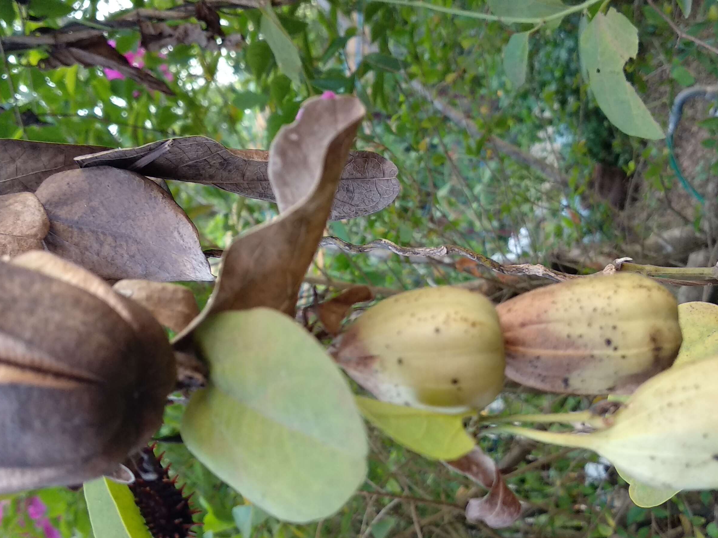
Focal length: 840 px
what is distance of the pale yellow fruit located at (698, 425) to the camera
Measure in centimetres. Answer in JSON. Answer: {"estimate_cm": 13.9}
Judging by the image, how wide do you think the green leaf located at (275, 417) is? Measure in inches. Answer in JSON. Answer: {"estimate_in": 1.0}
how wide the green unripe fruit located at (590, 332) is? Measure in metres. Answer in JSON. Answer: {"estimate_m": 0.022}
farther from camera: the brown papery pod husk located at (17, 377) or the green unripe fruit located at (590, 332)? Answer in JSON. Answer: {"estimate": "green unripe fruit"}
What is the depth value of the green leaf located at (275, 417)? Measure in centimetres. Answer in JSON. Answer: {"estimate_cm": 12.9}
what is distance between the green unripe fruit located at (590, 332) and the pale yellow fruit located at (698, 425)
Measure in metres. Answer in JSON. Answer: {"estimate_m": 0.029}
